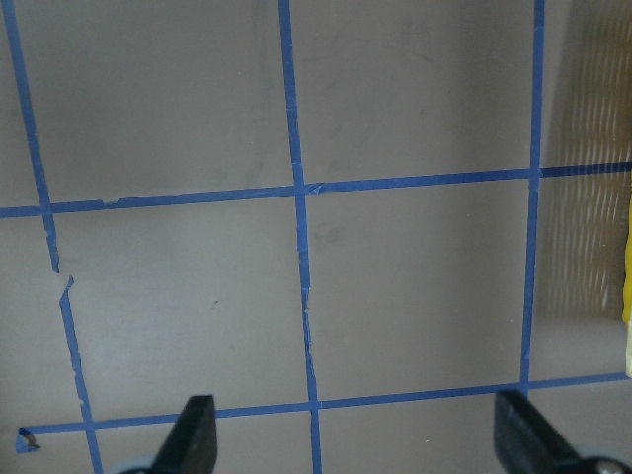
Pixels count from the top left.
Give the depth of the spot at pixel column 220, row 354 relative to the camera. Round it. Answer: 0.49 m
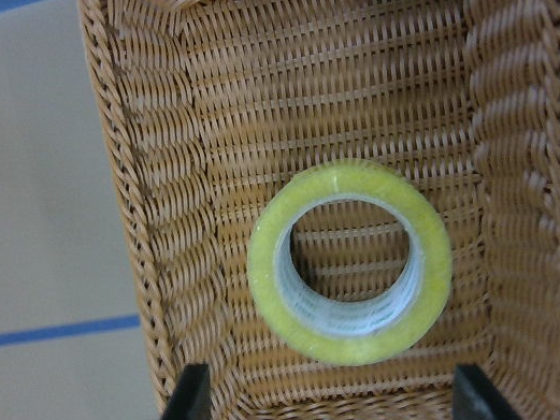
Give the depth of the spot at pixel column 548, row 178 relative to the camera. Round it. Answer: 0.25 m
